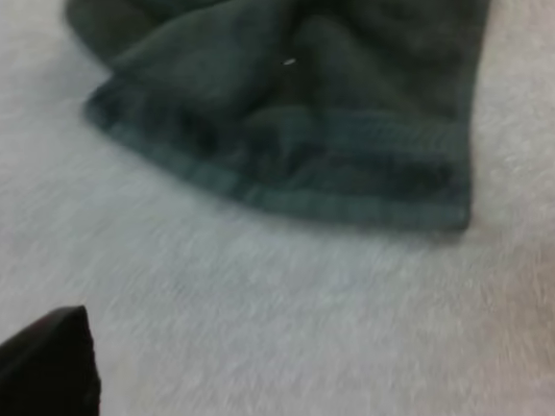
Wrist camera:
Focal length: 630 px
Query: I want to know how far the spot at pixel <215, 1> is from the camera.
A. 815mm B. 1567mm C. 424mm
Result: C.
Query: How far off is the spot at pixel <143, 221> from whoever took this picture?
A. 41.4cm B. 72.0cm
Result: A.
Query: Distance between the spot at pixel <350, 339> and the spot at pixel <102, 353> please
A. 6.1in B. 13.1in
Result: A.
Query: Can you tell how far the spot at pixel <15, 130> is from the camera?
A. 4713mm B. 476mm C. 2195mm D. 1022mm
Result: B.
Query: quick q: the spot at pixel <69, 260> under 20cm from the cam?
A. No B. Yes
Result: A.
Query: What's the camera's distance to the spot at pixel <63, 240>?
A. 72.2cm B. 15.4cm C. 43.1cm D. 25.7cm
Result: C.
